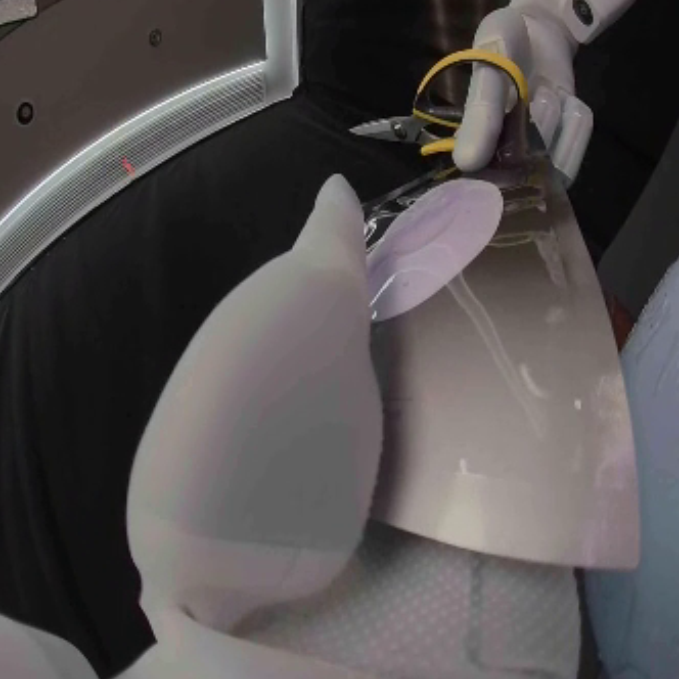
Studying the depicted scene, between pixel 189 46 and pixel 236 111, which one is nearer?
pixel 189 46

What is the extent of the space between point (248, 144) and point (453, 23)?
100.2 centimetres

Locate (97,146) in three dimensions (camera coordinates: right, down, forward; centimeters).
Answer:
(-104.6, -63.3, 78.2)

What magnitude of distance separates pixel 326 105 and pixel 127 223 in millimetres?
1128

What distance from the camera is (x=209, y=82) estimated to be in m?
1.02

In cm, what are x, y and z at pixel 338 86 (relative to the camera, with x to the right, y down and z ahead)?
(0.4, -107.5, 122.5)

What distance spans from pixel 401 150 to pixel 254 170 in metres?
0.67

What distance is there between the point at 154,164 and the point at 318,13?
104.7cm

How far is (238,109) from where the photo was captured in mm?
1211

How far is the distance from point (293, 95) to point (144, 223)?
1098mm

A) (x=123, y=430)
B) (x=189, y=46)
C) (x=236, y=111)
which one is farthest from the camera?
(x=236, y=111)

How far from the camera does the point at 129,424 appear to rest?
59.0cm

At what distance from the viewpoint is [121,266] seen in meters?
0.80

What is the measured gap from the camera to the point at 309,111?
129.6 centimetres

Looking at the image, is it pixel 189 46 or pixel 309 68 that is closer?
pixel 189 46

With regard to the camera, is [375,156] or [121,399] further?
[375,156]

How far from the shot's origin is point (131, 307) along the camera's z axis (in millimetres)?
735

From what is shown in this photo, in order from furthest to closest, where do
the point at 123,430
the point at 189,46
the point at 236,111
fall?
the point at 236,111
the point at 189,46
the point at 123,430

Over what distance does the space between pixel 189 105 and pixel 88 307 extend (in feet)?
2.92

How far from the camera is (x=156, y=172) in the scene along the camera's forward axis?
104.8cm

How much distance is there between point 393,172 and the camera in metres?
1.06

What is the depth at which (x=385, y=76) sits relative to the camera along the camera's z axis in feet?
3.37

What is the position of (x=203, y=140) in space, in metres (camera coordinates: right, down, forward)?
(-0.702, -0.810, 1.160)
